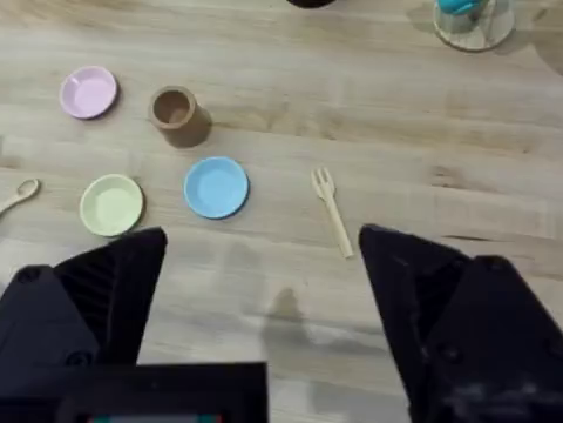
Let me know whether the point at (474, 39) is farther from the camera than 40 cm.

yes

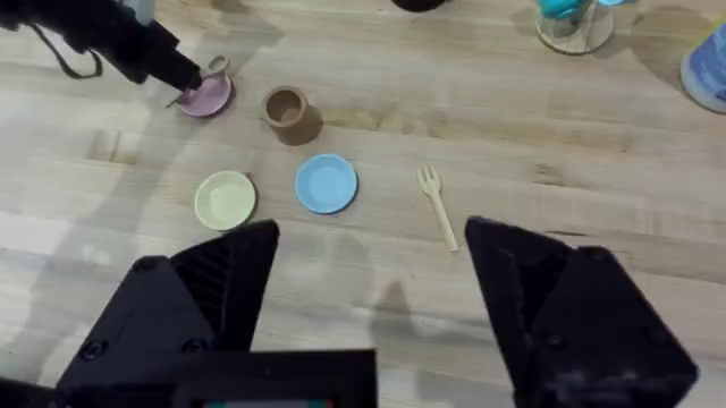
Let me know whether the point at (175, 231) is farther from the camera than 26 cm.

yes

